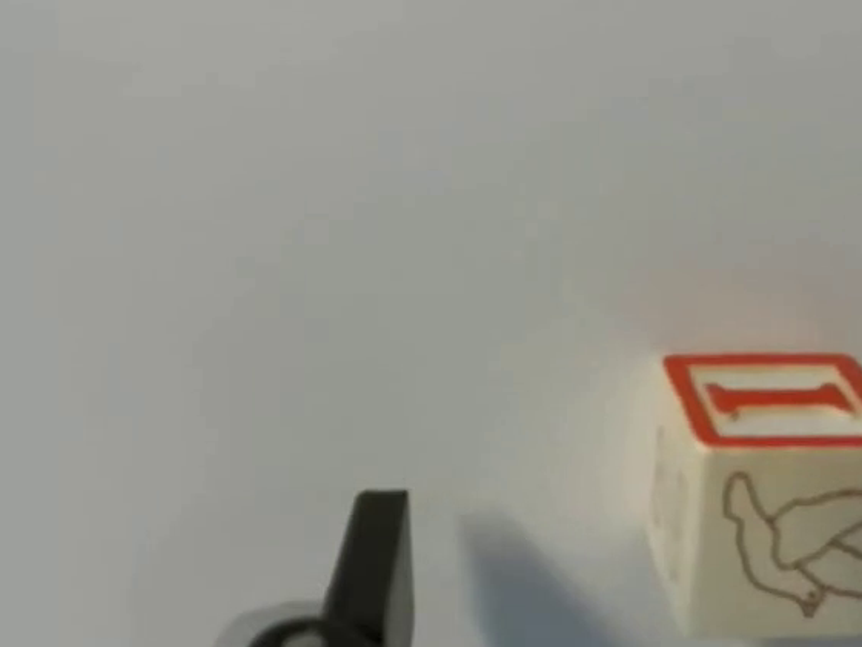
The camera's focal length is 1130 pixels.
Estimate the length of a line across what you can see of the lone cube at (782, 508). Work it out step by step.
Physical size ~ 4.0 cm
Edges: (780, 638), (786, 353)
Size in pixels = sqrt((786 - 780)**2 + (638 - 353)**2) = 285 px
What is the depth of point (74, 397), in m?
0.163
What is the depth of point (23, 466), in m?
0.167
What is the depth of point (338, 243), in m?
0.155
